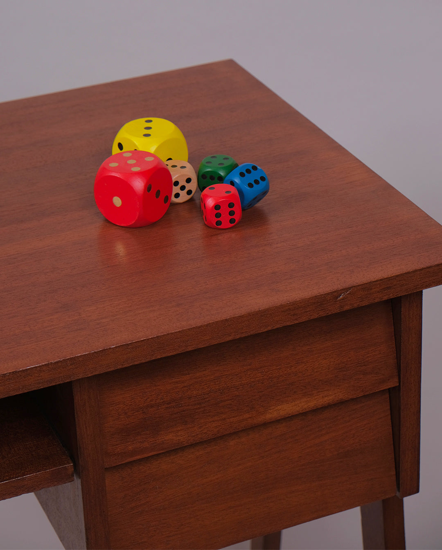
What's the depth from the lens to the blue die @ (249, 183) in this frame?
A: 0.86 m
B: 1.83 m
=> B
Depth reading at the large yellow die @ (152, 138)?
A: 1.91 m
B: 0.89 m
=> A
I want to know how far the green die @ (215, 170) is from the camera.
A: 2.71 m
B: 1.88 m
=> B
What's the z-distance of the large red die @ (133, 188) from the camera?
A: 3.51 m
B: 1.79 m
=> B
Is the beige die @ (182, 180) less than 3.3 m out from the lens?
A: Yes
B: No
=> A
